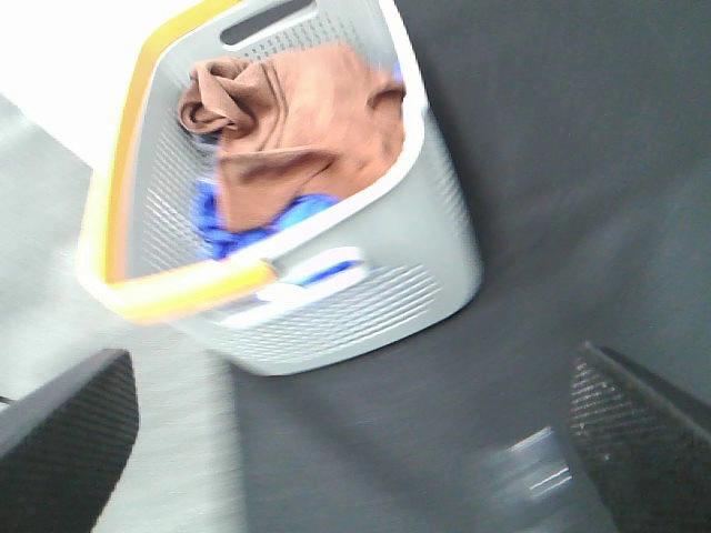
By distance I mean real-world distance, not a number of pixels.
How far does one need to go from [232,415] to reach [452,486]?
0.219m

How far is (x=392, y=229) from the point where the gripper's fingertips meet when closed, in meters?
0.240

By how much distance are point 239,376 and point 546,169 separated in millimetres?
354

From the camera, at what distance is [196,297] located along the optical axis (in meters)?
0.356

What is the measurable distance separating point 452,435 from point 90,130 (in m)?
0.498

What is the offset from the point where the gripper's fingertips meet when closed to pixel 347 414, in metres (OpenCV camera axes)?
(-0.005, 0.115, 0.347)

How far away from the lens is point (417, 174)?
34.2 cm

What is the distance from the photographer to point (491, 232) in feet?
1.642

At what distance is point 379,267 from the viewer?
38.3cm

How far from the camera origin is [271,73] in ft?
1.938

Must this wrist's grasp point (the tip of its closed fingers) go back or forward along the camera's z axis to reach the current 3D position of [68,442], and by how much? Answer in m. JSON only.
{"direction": "back", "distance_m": 0.027}

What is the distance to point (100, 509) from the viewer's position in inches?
4.16

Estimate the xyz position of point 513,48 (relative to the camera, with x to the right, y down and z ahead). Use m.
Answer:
(0.180, -0.218, 0.620)

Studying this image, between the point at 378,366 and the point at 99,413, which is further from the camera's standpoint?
the point at 378,366

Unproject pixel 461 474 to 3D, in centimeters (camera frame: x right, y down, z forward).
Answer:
(7.9, 17.0, 40.5)

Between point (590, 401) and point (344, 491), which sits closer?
point (590, 401)

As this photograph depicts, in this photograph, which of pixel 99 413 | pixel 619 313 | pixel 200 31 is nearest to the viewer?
pixel 99 413

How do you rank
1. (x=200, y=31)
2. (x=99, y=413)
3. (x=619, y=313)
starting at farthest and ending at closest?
(x=200, y=31) → (x=619, y=313) → (x=99, y=413)

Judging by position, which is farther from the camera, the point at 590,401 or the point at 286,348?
the point at 286,348

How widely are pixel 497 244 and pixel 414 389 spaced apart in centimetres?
14.7

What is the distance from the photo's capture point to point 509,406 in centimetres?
41.5

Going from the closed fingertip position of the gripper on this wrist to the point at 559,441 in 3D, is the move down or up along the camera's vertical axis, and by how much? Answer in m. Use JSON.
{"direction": "down", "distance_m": 0.108}

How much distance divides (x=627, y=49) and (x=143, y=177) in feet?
1.592

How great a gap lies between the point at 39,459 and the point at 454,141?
0.537 metres

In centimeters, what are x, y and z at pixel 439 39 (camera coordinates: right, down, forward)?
(10.7, -25.2, 68.4)

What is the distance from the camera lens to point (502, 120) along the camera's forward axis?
22.42 inches

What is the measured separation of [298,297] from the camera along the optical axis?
15.33 inches
